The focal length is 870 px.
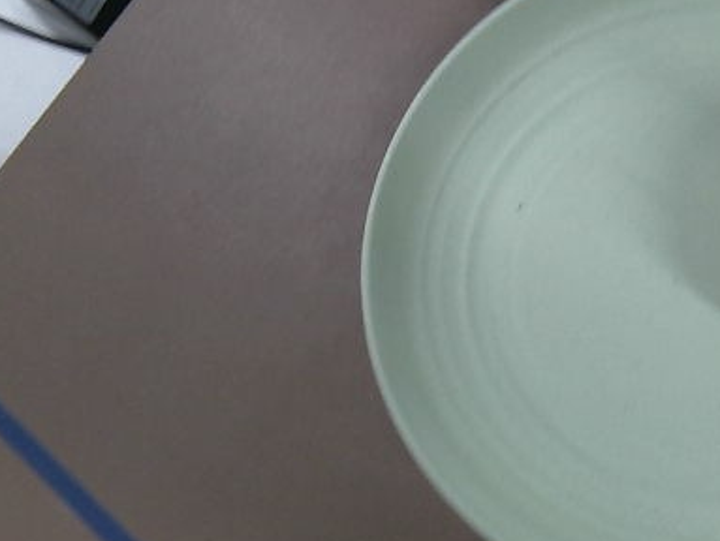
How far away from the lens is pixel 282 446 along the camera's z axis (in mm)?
322

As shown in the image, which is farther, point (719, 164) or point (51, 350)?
point (51, 350)

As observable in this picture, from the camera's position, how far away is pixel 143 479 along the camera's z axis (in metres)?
0.33

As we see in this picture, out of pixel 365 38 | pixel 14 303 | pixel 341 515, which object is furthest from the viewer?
pixel 14 303

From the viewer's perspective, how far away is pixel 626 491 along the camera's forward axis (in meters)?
0.28

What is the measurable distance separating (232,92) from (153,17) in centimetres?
4.9

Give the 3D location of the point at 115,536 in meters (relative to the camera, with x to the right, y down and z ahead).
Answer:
(-0.094, 0.103, 0.333)

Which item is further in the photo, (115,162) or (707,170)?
(115,162)

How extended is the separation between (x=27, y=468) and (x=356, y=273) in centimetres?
15.4

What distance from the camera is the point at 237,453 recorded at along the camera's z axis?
0.33 meters

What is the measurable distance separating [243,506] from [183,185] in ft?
0.42

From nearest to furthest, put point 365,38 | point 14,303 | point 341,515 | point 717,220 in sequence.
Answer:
point 717,220, point 341,515, point 365,38, point 14,303

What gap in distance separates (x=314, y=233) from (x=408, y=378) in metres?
0.07

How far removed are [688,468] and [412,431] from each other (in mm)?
92

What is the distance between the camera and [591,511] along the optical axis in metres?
0.28

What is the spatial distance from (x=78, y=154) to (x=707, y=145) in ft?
0.80

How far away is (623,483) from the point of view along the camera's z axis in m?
0.28

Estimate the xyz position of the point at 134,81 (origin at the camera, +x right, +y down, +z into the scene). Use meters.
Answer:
(-0.091, -0.076, 0.365)

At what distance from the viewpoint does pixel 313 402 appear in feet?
1.05

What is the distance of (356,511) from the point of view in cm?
31.0

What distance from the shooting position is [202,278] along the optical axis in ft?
1.12

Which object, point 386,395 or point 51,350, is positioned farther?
point 51,350

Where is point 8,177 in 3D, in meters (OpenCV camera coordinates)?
(-0.145, -0.038, 0.373)
